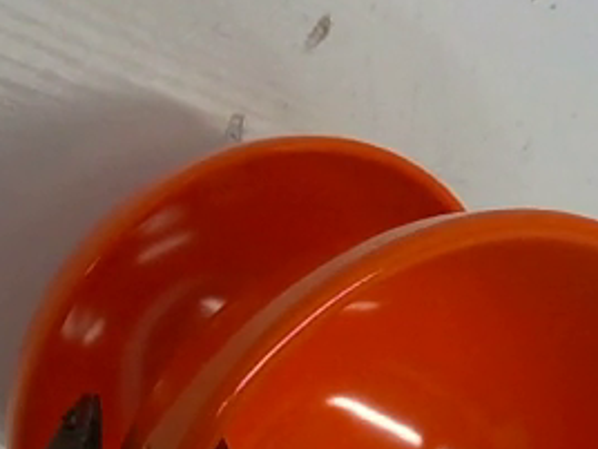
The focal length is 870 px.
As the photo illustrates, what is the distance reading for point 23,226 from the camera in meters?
0.19

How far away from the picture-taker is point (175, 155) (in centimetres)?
20.8

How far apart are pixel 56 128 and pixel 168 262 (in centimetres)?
4.9

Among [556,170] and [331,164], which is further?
[556,170]

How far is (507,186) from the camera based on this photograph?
0.876 ft

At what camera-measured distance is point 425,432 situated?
0.18 meters

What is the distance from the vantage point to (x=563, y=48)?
0.27 meters

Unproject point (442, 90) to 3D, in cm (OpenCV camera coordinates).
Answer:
(3.8, -3.6, 24.8)

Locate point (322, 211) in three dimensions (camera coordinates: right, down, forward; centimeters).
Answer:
(0.4, -0.2, 16.9)

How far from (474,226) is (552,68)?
0.16m

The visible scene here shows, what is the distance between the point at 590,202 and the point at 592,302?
0.480ft

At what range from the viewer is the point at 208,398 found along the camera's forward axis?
0.344 ft

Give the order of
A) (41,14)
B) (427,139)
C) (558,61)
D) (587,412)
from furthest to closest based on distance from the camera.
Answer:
(558,61) > (427,139) > (41,14) > (587,412)

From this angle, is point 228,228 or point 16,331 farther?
point 16,331

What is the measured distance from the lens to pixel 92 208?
0.20 meters

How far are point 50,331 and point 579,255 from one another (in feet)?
0.30

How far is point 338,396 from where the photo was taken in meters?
0.18

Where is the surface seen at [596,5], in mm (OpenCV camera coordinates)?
(85, -62, 272)

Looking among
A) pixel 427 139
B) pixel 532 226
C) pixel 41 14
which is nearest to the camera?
pixel 532 226

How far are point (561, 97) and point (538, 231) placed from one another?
0.516 ft

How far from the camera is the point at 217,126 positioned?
21.4cm

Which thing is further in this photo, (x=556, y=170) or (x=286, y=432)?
(x=556, y=170)

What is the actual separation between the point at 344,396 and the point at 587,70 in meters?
0.15
